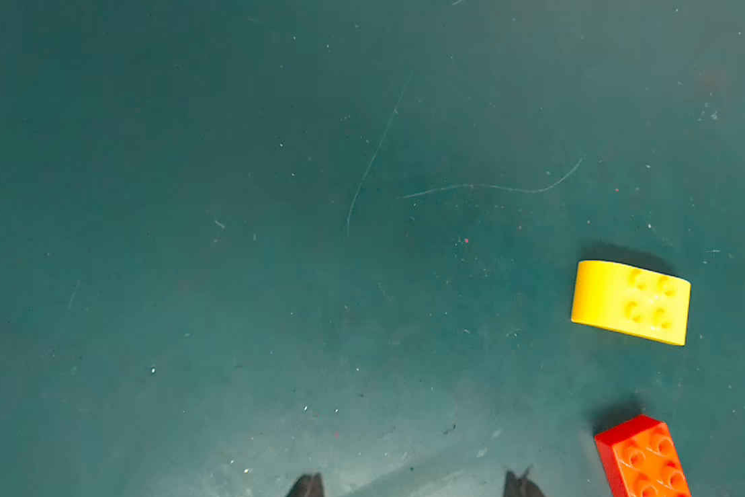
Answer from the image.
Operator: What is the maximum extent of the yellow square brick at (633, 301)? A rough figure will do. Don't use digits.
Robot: six centimetres
